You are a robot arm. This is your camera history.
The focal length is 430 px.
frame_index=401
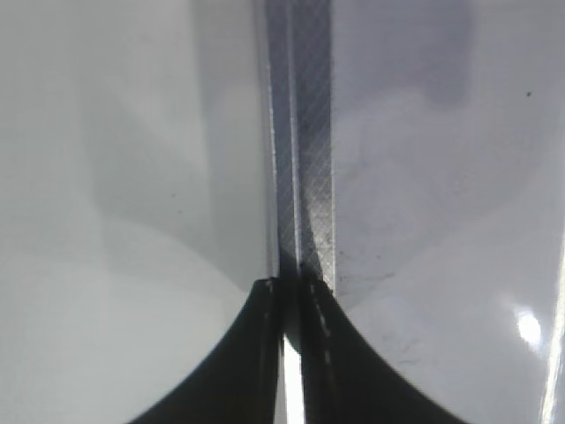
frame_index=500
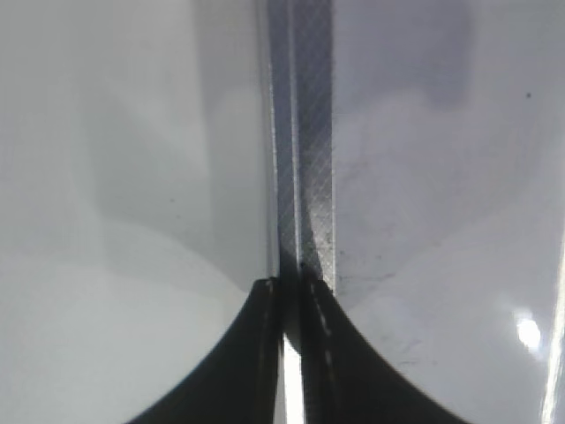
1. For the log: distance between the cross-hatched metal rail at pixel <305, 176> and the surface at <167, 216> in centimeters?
3.8cm
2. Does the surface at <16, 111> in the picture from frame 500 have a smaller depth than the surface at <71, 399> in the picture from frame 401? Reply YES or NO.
YES
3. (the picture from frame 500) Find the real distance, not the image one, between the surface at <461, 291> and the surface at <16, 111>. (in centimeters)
12.9cm
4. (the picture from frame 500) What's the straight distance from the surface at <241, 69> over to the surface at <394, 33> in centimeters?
3.9cm
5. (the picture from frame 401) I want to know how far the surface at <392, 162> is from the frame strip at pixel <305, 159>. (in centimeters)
2.4cm
